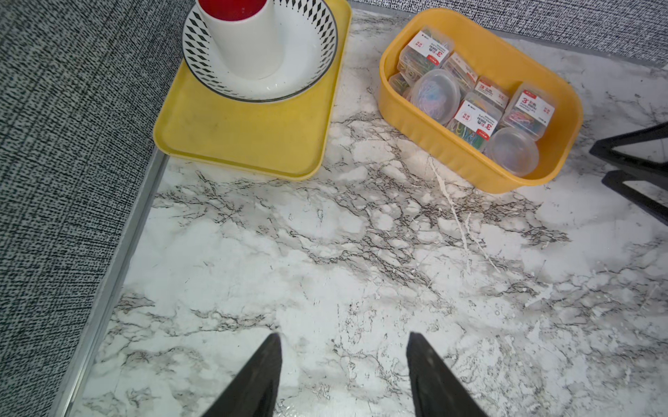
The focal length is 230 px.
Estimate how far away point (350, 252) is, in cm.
28.5
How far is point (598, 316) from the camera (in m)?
0.29
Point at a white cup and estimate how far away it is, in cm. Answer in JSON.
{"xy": [247, 39], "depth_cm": 26.7}
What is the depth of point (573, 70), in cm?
38.0
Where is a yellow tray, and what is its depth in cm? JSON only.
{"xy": [497, 61], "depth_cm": 32.2}
